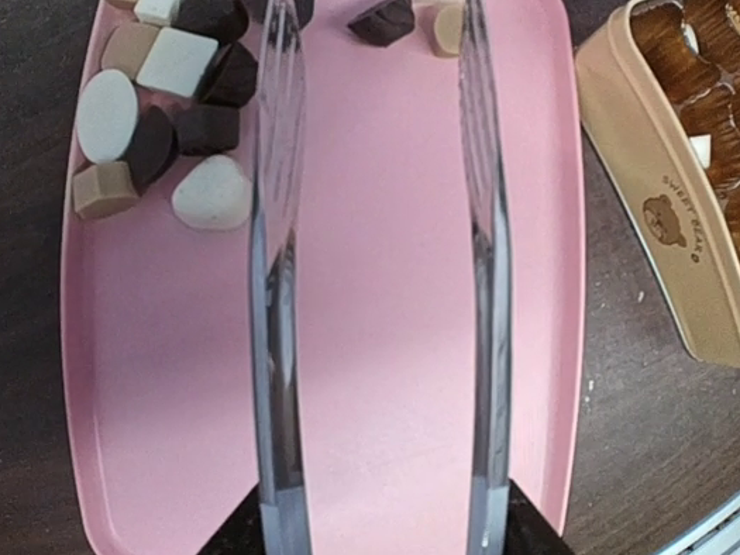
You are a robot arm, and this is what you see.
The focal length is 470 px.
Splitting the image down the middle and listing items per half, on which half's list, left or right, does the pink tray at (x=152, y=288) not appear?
Right

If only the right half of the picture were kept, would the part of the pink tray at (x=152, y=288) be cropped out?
Yes

